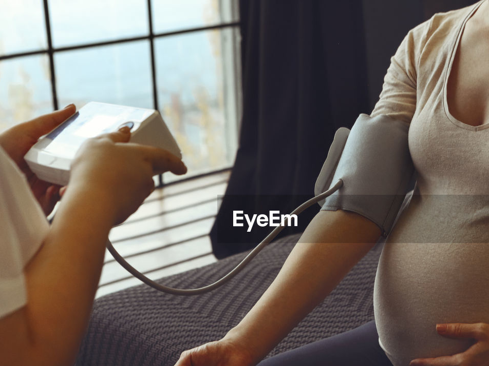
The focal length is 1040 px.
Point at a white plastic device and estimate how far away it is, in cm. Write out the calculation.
Location: (94, 125)
Edge pixels: (24, 158), (161, 117)
Size in the image = sqrt((161 - 24)^2 + (158 - 117)^2) = 143 px
Physical size: about 16.0 cm
Distance from the camera = focal length * physical size / size in the image = 1040 * 16.0 / 143 = 116.4 cm
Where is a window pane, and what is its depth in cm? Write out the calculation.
Location: (199, 96)
Edge pixels: (193, 32), (205, 171)
Size in the image = sqrt((205 - 193)^2 + (171 - 32)^2) = 140 px
Physical size: about 44.4 cm
Distance from the camera = focal length * physical size / size in the image = 1040 * 44.4 / 140 = 329.8 cm
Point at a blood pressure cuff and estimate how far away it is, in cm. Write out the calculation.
Location: (369, 169)
Edge pixels: (360, 214), (380, 116)
Size in the image = sqrt((380 - 360)^2 + (214 - 116)^2) = 100 px
Physical size: about 13.2 cm
Distance from the camera = focal length * physical size / size in the image = 1040 * 13.2 / 100 = 137.3 cm
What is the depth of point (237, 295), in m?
1.725
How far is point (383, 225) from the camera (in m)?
1.373
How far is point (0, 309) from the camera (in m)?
0.935
